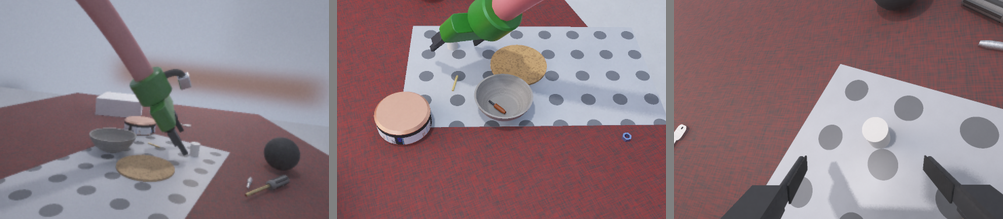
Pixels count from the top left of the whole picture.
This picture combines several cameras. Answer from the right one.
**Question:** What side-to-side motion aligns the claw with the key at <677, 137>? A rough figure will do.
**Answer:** Left 25 cm.

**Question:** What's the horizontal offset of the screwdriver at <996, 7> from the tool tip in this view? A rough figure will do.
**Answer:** Right 12 cm.

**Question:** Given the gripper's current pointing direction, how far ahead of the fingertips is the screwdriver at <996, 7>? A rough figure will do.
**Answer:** 6 cm.

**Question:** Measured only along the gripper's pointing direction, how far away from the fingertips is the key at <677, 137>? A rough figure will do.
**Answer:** 10 cm.

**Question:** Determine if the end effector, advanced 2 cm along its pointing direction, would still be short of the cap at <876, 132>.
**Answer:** No.

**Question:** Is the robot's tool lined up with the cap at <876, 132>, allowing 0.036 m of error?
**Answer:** Yes.

